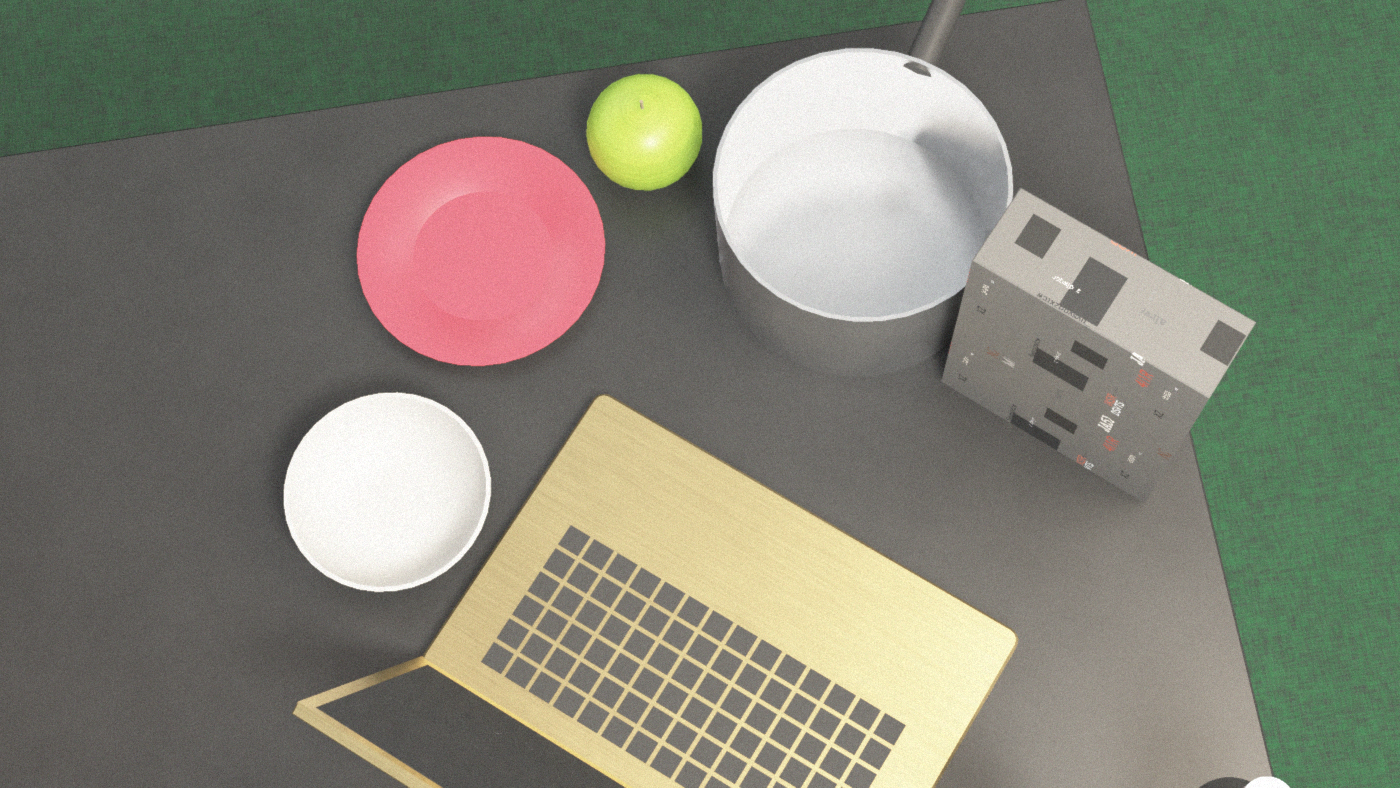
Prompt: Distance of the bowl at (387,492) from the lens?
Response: around 4.9 ft

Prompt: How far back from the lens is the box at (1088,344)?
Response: around 4.3 ft

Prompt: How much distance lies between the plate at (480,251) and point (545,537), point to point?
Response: around 0.7 ft

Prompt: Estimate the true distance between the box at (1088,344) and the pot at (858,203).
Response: around 1.0 ft

